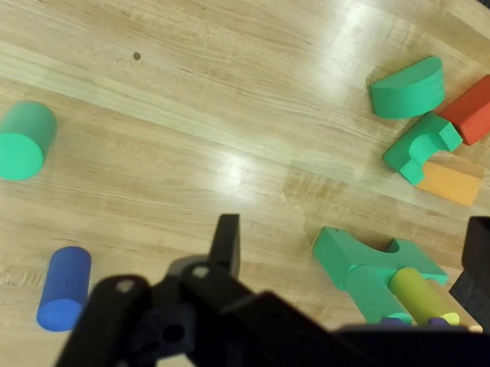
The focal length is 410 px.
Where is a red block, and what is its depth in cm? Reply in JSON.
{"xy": [482, 109], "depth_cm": 45.0}
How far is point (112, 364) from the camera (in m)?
0.081
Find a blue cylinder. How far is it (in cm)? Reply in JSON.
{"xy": [64, 288], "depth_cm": 36.2}
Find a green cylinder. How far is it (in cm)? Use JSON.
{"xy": [15, 151], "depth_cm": 28.5}
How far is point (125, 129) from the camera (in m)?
0.378
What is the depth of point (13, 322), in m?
0.430
